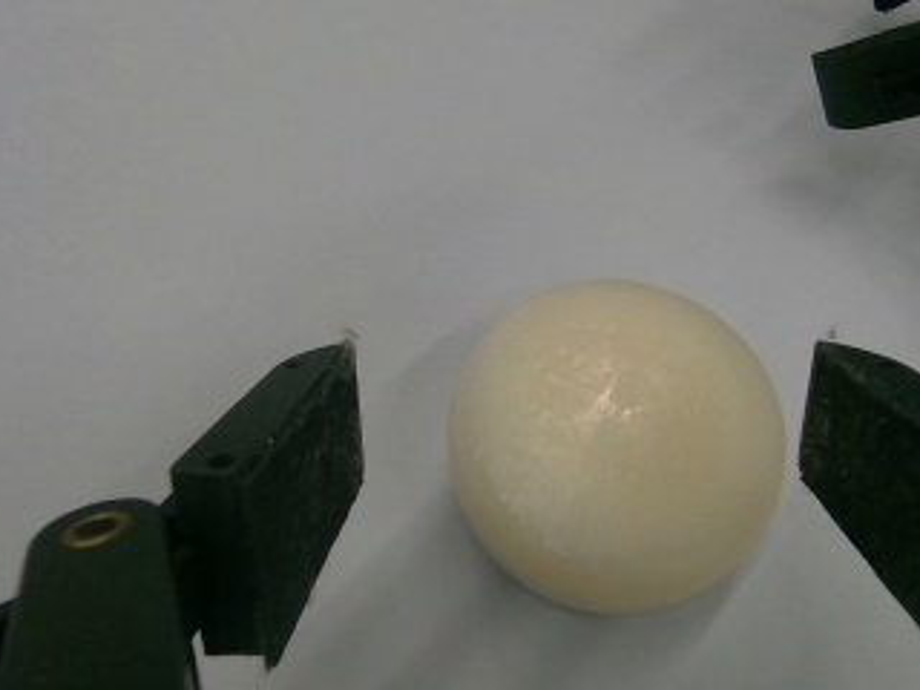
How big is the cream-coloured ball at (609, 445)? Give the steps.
Real size ≈ 6.3 cm
Opposite edges: (449, 445), (783, 445)
Size in the image = 783 - 449 = 334 px
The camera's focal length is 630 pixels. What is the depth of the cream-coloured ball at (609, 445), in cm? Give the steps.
Depth = focal length · real size / size in the image = 630 · 6.3 / 334 = 11.9 cm
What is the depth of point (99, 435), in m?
0.146
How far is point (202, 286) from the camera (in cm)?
17.0
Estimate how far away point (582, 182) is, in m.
0.198
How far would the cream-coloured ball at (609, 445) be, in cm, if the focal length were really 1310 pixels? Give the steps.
Depth = focal length · real size / size in the image = 1310 · 6.3 / 334 = 24.7 cm
